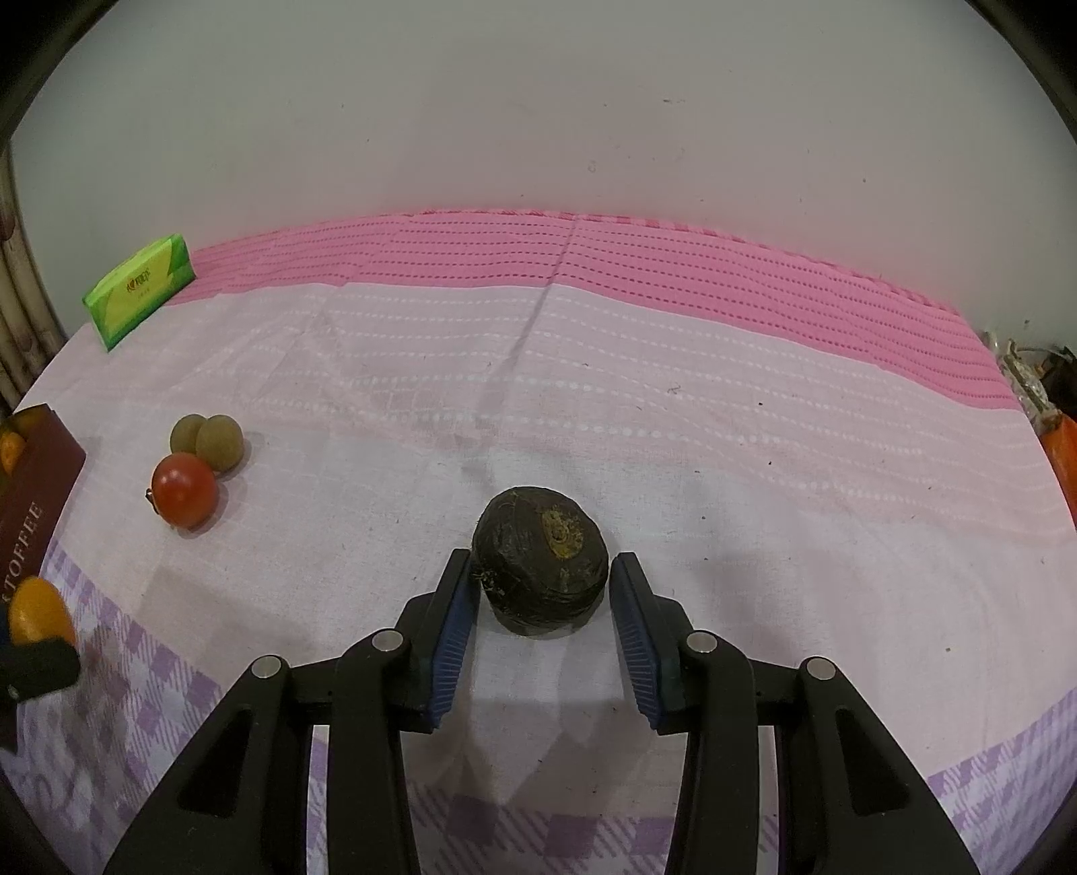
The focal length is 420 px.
**Question:** the dark wrinkly fruit at pixel (540, 560), width
Answer in cm.
**Answer:** 3.5

**Question:** The red tomato at pixel (185, 484) from the dark wrinkly fruit at pixel (540, 560), distance (cm)?
**Answer:** 14.0

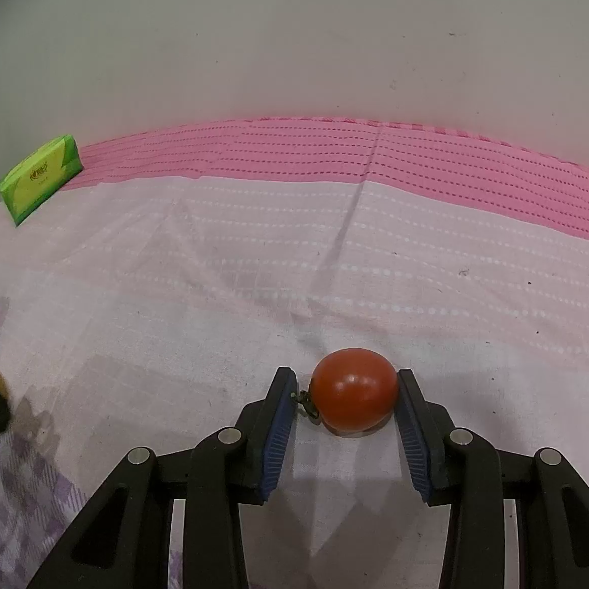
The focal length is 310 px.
**Question:** the red tomato at pixel (352, 387), width
Answer in cm.
**Answer:** 2.9

